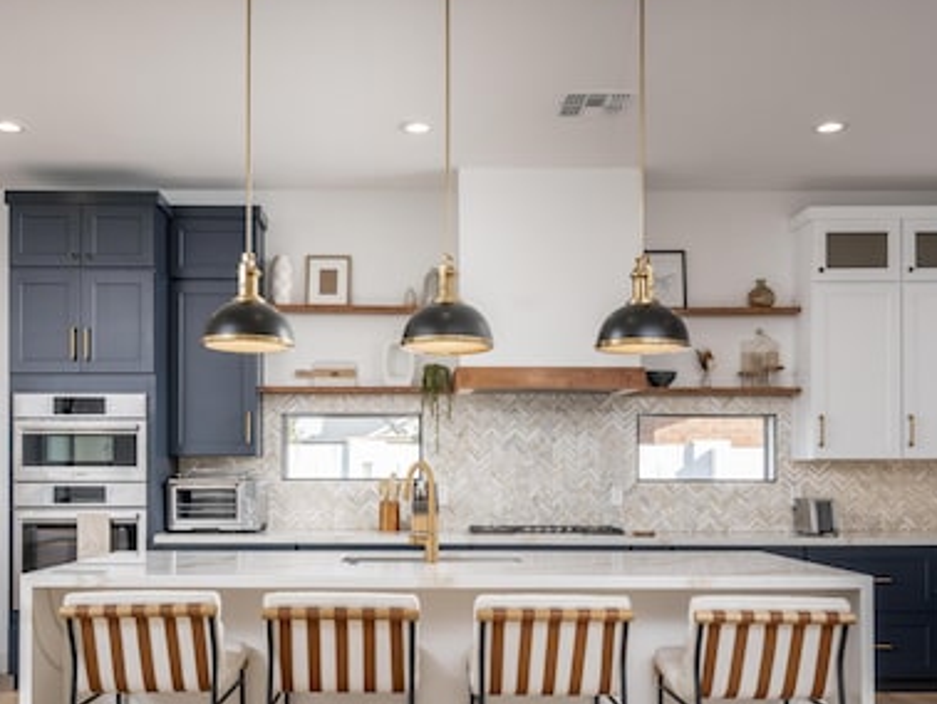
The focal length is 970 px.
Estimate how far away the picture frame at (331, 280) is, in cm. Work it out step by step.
Opposite edges: (328, 255), (328, 305)
Actual size ~ 30.8 cm
Size in the image = 305 - 255 = 50 px
Distance from the camera = focal length * actual size / size in the image = 970 * 30.8 / 50 = 597.5 cm
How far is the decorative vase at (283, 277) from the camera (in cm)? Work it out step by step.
Opposite edges: (281, 254), (281, 305)
Actual size ~ 30.3 cm
Size in the image = 305 - 254 = 51 px
Distance from the camera = focal length * actual size / size in the image = 970 * 30.3 / 51 = 576.3 cm
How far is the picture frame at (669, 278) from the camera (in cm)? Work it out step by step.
Opposite edges: (667, 248), (672, 308)
Actual size ~ 36.4 cm
Size in the image = sqrt((672 - 667)**2 + (308 - 248)**2) = 60 px
Distance from the camera = focal length * actual size / size in the image = 970 * 36.4 / 60 = 588.5 cm
